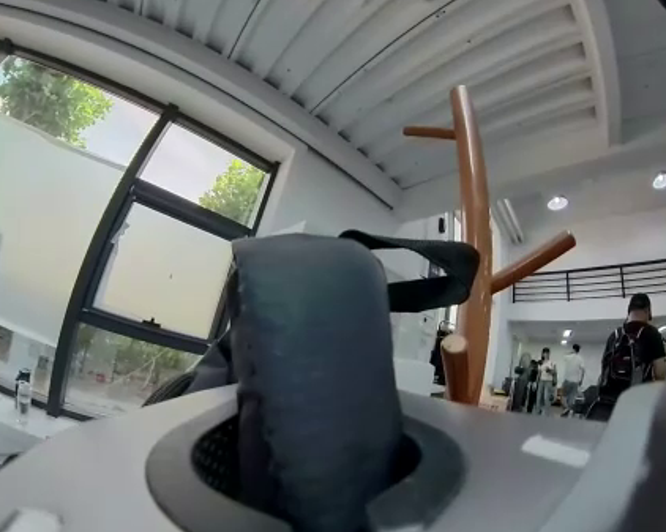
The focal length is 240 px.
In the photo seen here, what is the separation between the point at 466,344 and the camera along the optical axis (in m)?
0.136

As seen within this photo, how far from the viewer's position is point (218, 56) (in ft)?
3.874

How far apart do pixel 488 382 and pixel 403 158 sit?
5.808 meters

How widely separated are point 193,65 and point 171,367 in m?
1.994

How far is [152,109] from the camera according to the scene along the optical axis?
48.60 inches

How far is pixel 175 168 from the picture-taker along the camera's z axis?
4.503 ft

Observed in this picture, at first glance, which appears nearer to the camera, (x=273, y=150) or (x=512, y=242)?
(x=273, y=150)

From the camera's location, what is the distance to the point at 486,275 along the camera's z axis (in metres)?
0.209

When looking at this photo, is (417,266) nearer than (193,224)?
No

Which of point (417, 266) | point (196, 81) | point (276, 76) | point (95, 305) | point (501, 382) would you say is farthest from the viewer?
point (501, 382)

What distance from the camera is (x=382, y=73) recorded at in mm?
1282

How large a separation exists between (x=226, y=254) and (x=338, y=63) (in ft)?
4.930

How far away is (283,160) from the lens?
1.814 m

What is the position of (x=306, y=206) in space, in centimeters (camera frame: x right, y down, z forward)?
(-19.1, -45.1, 173.9)

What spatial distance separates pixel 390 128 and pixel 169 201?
67.52 inches

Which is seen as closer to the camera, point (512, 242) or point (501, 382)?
point (501, 382)

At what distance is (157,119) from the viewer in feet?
4.163

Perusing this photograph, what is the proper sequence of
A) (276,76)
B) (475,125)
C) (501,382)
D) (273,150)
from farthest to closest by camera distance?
(501,382) → (273,150) → (276,76) → (475,125)

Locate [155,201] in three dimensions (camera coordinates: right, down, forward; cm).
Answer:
(-112.0, -41.7, 124.0)

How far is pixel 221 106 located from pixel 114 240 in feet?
3.698

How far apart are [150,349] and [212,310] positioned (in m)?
0.481

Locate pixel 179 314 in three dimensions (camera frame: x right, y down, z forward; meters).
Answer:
(-0.982, 0.323, 1.327)

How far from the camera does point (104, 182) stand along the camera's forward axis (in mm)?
1054
